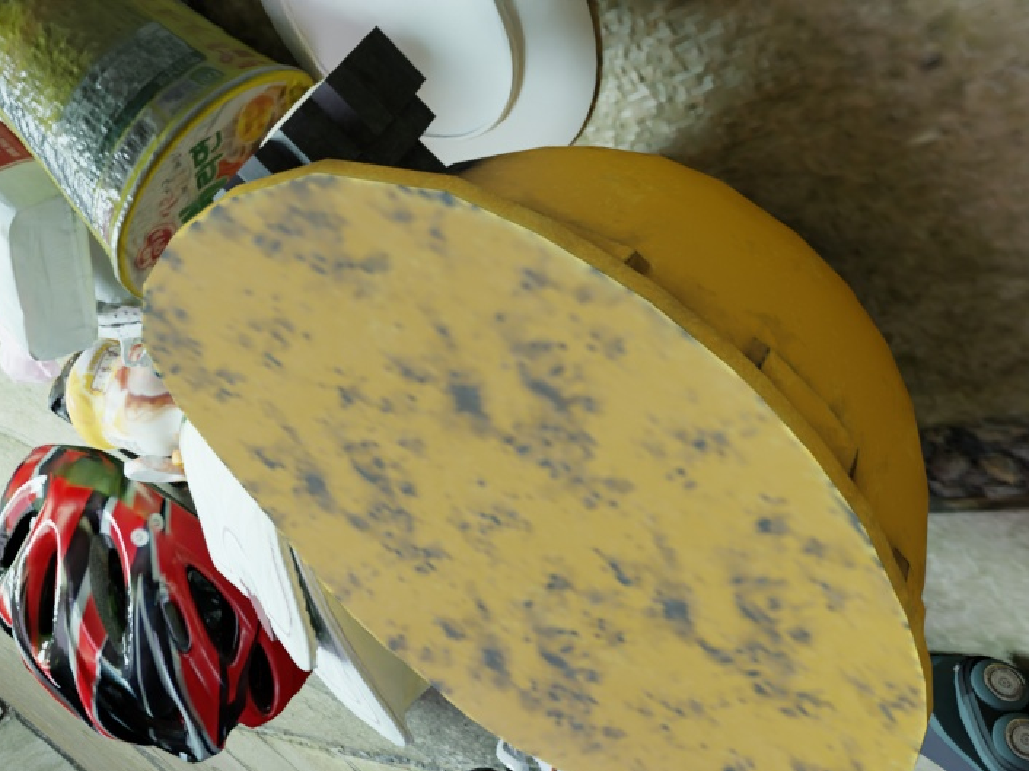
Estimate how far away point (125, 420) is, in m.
0.786
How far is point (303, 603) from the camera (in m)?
0.568
